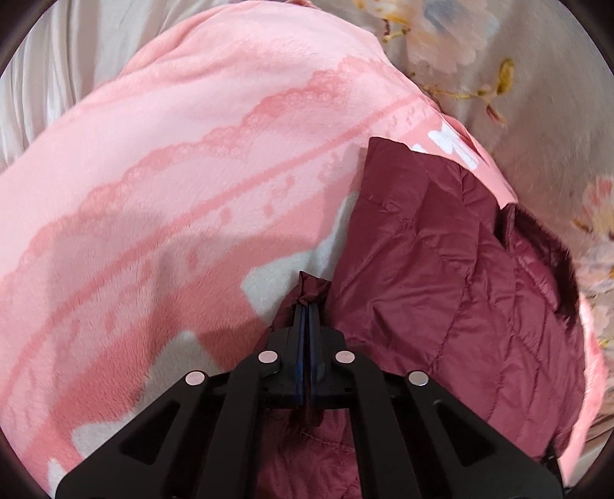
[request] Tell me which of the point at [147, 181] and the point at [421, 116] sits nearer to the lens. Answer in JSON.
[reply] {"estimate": "point at [147, 181]"}
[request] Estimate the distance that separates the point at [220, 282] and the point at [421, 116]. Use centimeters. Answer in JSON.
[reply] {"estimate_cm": 33.5}
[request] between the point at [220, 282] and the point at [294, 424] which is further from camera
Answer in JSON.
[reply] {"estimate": "point at [220, 282]"}
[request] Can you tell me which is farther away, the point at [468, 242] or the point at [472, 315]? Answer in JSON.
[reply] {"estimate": "point at [468, 242]"}
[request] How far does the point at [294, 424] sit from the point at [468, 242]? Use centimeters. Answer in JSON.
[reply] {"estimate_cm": 14.9}
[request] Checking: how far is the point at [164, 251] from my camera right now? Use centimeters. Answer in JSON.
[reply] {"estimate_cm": 11.9}
